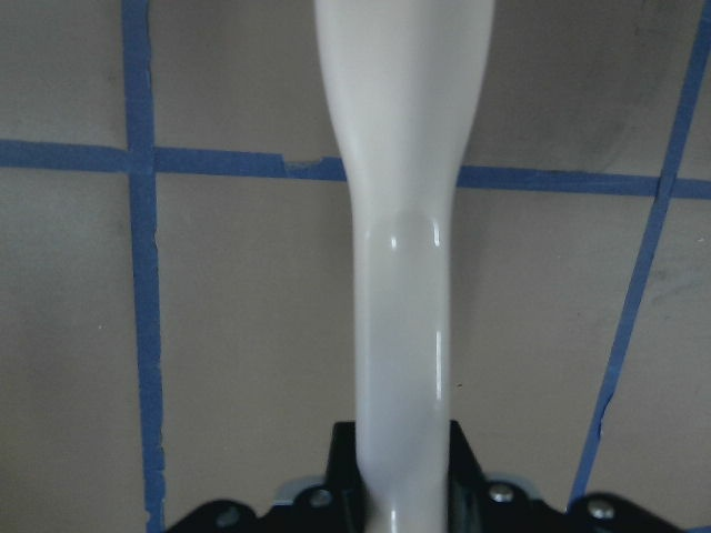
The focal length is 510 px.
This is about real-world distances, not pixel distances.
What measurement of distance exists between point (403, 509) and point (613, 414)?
0.226m

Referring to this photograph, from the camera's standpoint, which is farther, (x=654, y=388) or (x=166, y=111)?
(x=654, y=388)

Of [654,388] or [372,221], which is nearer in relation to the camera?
[372,221]

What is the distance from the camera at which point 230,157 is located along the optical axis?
0.682 ft

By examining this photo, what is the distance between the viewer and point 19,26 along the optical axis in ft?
0.583

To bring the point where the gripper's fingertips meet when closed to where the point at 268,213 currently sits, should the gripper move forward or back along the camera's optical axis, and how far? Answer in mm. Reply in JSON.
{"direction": "forward", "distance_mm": 59}

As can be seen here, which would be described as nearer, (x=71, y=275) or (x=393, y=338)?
(x=393, y=338)

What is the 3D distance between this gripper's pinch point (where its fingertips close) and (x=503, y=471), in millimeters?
169

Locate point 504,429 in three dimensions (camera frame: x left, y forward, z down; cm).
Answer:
(-8.0, 28.8, 9.3)

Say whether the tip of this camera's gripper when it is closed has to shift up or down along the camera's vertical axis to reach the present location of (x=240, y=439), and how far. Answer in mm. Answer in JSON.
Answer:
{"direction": "down", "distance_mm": 27}

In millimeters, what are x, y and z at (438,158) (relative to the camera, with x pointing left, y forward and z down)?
(-18, 121, -25)

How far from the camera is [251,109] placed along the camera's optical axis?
20.4 cm

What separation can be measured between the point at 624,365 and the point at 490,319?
0.095 meters

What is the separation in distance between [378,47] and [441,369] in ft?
0.256

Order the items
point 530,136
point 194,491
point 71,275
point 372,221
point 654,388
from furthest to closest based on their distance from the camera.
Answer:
1. point 654,388
2. point 194,491
3. point 530,136
4. point 71,275
5. point 372,221

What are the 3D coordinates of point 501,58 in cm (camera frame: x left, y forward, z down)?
(-5.9, 21.8, -8.7)

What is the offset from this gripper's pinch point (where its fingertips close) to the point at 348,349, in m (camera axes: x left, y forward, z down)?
(0.017, 0.090, -0.018)

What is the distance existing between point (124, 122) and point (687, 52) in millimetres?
248

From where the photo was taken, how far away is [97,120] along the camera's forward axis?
19.3 cm

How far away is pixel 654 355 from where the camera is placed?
0.966 ft

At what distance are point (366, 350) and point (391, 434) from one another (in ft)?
0.072

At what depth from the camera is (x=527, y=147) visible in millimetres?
234

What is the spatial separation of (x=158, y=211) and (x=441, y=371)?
0.139m

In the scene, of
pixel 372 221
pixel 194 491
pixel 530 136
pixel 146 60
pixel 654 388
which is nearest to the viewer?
pixel 372 221

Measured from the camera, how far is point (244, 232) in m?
0.220

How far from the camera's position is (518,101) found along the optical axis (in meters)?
0.226

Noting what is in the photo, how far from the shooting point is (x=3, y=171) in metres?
0.192
